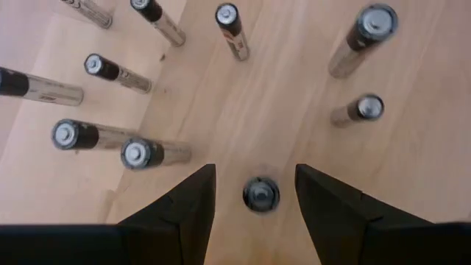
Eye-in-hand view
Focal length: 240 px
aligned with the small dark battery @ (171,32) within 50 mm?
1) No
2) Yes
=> 1)
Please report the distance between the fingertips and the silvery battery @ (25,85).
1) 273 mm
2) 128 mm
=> 2)
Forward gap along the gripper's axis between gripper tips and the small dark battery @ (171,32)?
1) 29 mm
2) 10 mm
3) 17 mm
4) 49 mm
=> 4)
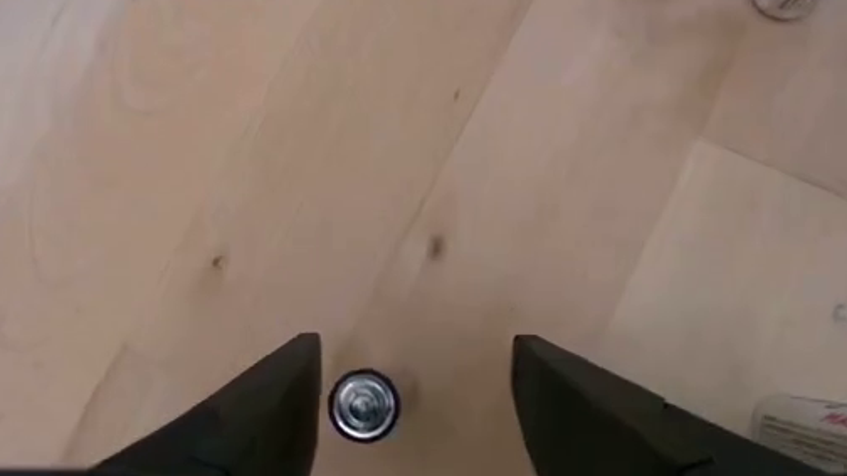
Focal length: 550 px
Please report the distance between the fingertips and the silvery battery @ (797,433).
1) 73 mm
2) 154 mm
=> 1)
